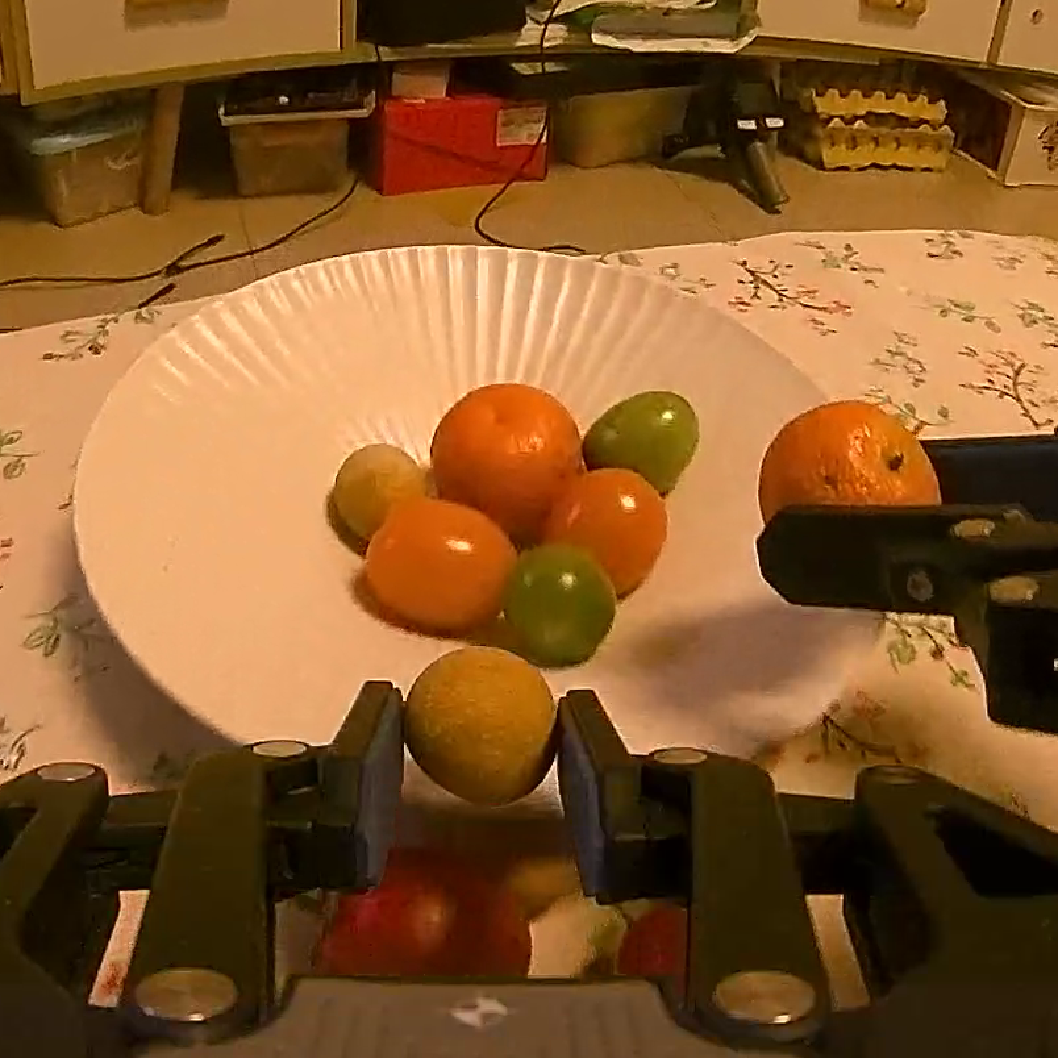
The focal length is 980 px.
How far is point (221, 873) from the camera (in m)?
0.076
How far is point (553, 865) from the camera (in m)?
0.187
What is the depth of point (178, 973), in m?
0.062
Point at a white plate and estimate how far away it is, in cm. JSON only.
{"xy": [217, 573], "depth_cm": 23.0}
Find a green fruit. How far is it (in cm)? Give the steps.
Position in the image: (649, 436)
Endpoints: (600, 418), (693, 453)
Size in the image = √((693 − 600)² + (453 − 418)²) = 99 px
True size ≈ 2.7 cm
Depth = focal length × true size ÷ size in the image = 980 × 2.7 ÷ 99 = 26.7 cm
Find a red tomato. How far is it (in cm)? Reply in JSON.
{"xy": [437, 917], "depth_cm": 16.6}
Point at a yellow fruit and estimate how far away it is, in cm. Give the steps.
Position in the image: (480, 715)
Endpoints: (480, 648), (480, 804)
Size in the image = 804 − 648 = 156 px
True size ≈ 2.4 cm
Depth = focal length × true size ÷ size in the image = 980 × 2.4 ÷ 156 = 15.1 cm
